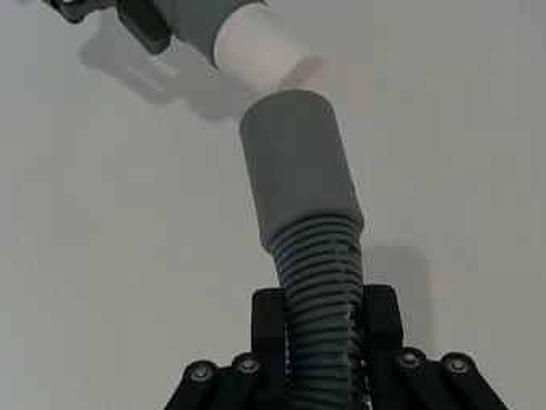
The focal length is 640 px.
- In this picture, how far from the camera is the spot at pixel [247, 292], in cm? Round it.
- It's 28 centimeters away.
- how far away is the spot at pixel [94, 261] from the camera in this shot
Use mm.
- 290 millimeters from the camera.
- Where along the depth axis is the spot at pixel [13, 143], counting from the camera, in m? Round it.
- 0.33 meters, roughly.
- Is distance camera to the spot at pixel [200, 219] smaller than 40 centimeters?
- yes
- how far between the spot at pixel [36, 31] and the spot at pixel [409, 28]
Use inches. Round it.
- About 8 inches.
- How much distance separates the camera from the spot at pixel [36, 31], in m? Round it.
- 0.38 meters from the camera.
